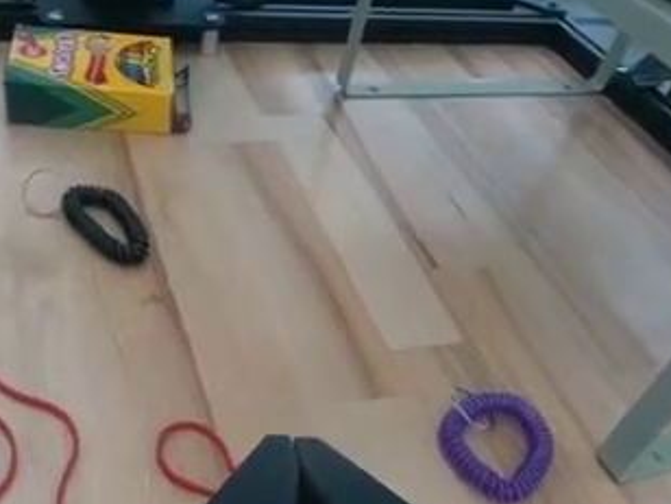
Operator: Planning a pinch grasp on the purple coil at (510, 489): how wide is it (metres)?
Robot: 0.045
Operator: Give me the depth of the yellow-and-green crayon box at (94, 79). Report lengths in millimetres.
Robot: 409
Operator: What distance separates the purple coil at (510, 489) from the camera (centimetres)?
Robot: 28.0
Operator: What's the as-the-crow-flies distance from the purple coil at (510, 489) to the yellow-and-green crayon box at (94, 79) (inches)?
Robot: 12.3
